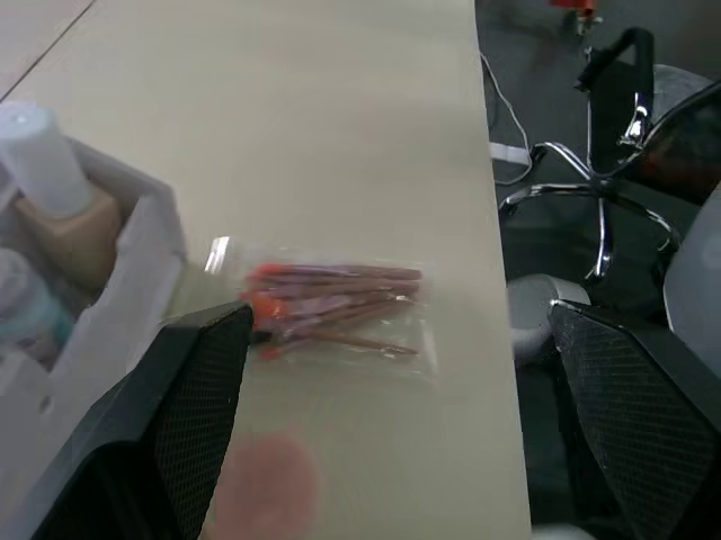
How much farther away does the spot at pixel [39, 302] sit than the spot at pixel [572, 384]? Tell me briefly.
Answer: Roughly 77 mm.
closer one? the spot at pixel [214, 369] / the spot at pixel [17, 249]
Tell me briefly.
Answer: The spot at pixel [214, 369].
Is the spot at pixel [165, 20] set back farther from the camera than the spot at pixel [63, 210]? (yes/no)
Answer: Yes.
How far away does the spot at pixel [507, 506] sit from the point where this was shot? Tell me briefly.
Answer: 220 mm, roughly.
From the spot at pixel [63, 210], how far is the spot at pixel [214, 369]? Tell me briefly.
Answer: roughly 156 mm
